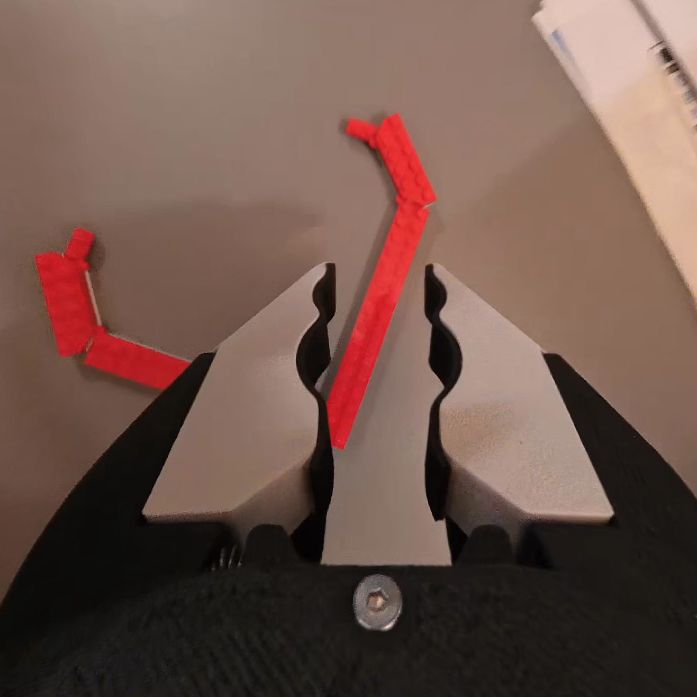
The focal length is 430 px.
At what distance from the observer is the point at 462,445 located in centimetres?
7.5

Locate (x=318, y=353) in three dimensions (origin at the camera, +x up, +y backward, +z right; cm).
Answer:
(0.0, -9.8, -0.6)

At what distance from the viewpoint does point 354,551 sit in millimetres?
227

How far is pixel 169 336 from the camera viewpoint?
0.712 ft

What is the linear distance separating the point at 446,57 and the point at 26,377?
10.44 inches

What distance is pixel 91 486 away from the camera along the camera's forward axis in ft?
0.24

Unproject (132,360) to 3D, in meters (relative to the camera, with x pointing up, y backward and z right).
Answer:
(-0.003, -0.211, -0.100)

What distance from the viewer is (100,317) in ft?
0.71

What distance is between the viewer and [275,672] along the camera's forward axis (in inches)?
1.94

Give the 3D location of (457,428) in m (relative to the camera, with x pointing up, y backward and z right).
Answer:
(-0.014, -0.078, 0.020)

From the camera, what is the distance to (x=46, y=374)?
0.708 feet

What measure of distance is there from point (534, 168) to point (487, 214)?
1.50 inches

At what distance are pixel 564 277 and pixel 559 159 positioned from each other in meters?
0.07

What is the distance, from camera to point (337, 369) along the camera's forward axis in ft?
0.73

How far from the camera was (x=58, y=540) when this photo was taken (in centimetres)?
6.7
